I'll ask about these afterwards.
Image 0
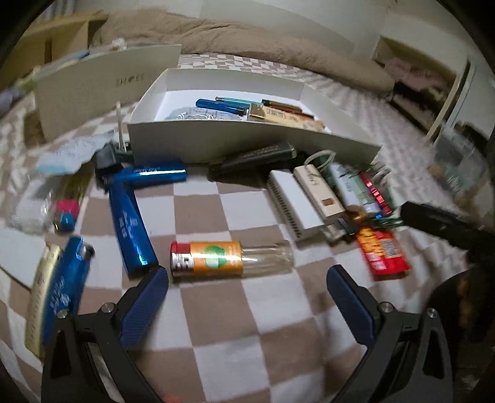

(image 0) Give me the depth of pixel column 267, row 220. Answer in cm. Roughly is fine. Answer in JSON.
{"value_cm": 15}
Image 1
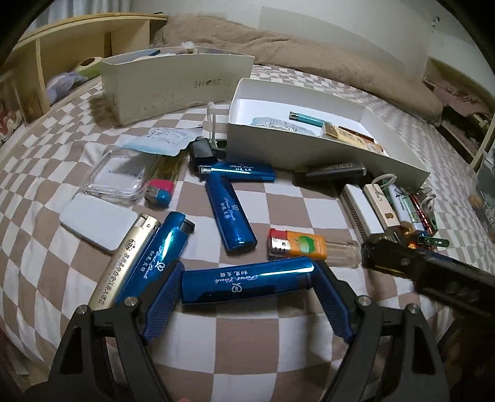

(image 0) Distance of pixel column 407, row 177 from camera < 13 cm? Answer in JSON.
{"value": false}
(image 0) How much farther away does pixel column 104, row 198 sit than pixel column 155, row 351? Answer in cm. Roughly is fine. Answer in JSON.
{"value_cm": 5}
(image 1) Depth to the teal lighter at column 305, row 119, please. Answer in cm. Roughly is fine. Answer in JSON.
{"value_cm": 30}
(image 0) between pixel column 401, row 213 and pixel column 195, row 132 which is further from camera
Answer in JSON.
{"value": "pixel column 195, row 132"}
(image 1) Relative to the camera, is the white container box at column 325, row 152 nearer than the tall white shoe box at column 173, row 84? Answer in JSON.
{"value": true}
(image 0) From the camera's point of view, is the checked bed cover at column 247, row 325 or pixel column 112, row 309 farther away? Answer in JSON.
{"value": "checked bed cover at column 247, row 325"}
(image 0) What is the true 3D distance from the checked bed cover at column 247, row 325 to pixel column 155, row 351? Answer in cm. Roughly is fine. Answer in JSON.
{"value_cm": 6}
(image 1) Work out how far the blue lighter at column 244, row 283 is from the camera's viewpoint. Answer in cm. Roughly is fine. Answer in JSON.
{"value_cm": 10}
